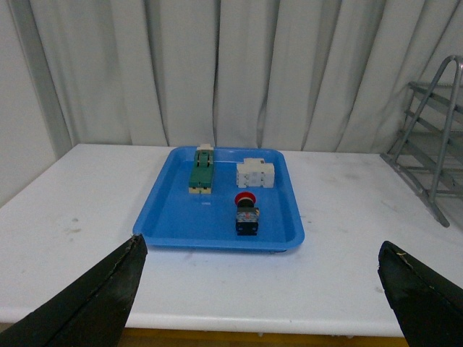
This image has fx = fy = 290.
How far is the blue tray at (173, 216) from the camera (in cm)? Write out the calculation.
True span ≈ 26.1 cm
Edge pixels: (149, 194), (296, 202)
Span in the image = sqrt((296 - 149)^2 + (202 - 194)^2) = 147 px
Depth = focal length * true span / span in the image = 290 * 26.1 / 147 = 51.5 cm
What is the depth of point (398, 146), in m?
0.675
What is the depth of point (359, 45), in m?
0.599
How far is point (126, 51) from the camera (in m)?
0.601
